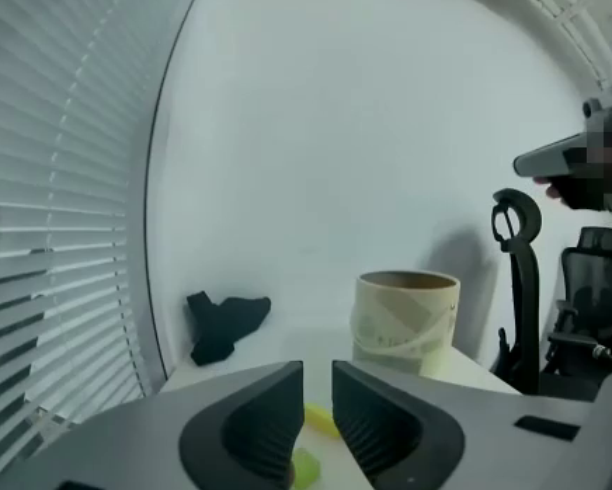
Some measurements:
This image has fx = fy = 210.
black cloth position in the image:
<225, 325>
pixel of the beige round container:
<404, 325>
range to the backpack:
can't see any backpack
